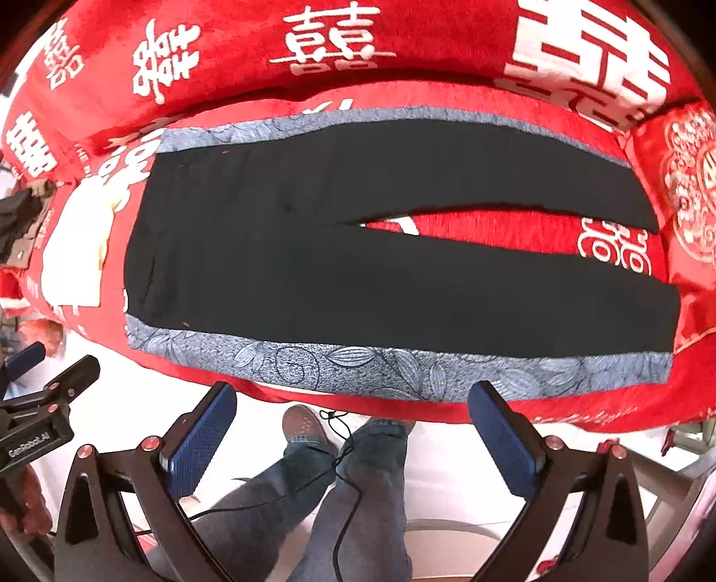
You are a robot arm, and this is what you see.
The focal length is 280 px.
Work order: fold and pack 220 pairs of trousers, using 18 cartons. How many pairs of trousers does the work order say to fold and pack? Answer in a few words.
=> 220 pairs
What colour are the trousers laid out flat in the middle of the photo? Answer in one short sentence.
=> The trousers are black.
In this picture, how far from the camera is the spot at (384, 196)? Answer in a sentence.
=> Seen from the camera, the spot at (384, 196) lies at a depth of 11.0 in.
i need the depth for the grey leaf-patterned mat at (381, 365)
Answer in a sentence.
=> The scene depth at the grey leaf-patterned mat at (381, 365) is 10.4 in.
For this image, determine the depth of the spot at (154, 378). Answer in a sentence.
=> The camera is separated from the spot at (154, 378) by 35.3 in.
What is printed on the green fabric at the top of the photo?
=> The fabric at the top is red, not green, and it has white Chinese characters on it.
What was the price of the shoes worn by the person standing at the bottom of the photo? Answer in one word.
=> Unknown
